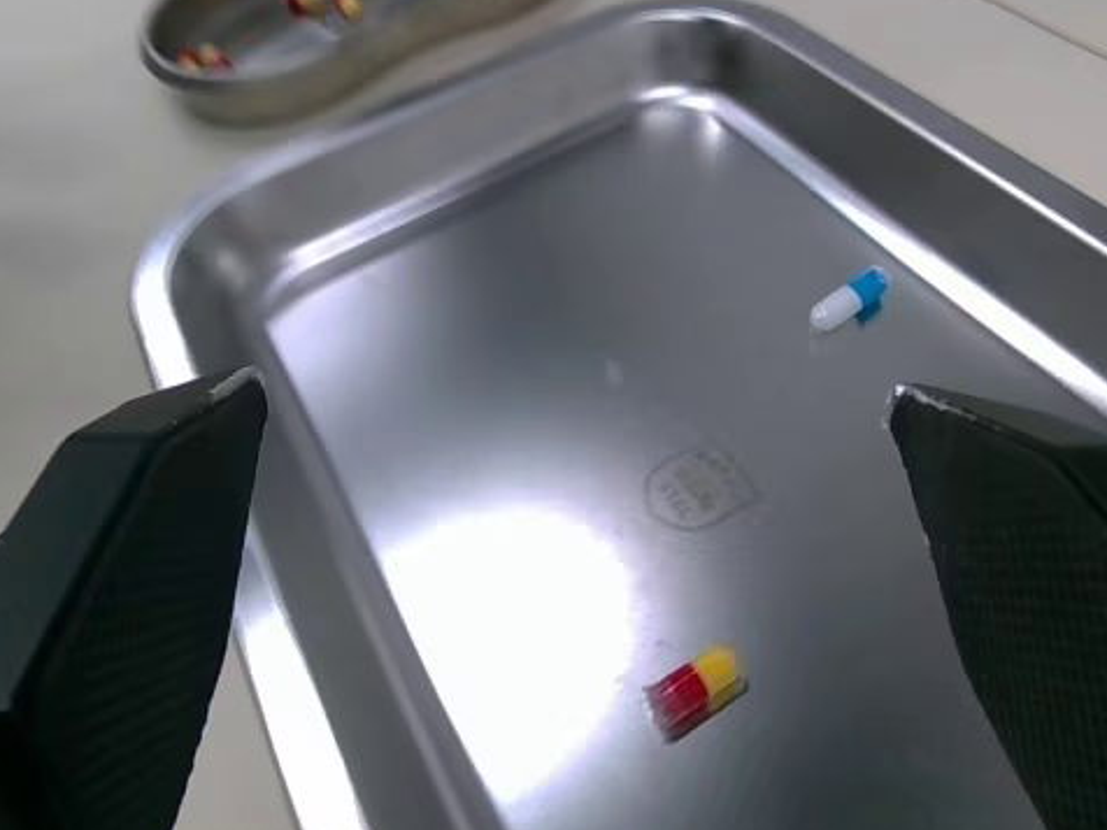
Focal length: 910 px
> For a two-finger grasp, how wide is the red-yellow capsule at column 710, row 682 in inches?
0.4
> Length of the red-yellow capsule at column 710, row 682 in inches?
0.8
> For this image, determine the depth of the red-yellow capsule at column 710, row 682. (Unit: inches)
7.0
